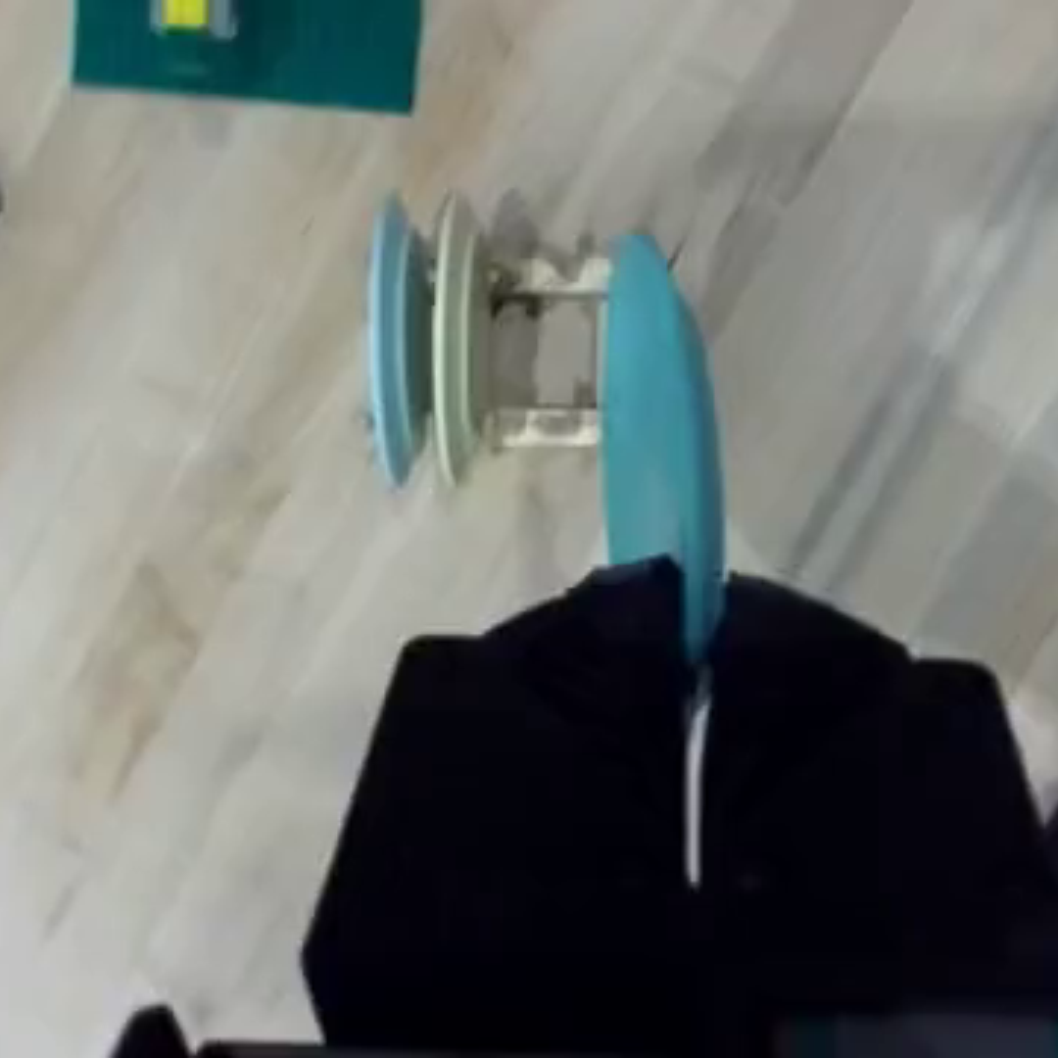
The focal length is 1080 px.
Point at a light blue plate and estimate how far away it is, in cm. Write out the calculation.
Location: (395, 268)
Edges: (399, 201), (399, 486)
Span in the image = 486 − 201 = 285 px
True span ≈ 10.4 cm
Distance from the camera = focal length × true span ÷ span in the image = 1080 × 10.4 ÷ 285 = 39.4 cm
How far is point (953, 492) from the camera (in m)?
0.485
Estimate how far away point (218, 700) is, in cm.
51.0
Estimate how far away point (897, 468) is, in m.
0.485
